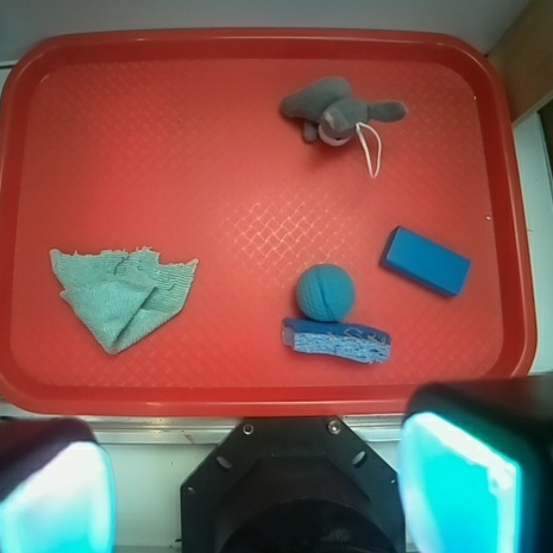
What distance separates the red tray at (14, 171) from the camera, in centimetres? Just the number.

30.6

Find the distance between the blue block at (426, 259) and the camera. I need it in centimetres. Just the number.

28.9

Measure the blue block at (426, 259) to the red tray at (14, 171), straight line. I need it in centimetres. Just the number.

33.0

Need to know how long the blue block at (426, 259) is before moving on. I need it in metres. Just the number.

0.065

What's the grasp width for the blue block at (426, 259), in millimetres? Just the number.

33

